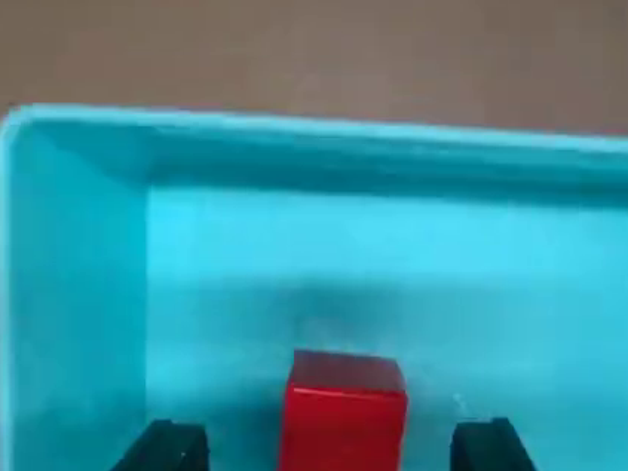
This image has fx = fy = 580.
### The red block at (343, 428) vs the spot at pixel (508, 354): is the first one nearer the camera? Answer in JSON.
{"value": true}

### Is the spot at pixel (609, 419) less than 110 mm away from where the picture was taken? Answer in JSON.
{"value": false}

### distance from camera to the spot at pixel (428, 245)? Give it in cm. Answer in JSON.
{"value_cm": 26.8}

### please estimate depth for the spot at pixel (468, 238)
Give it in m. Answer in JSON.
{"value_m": 0.266}

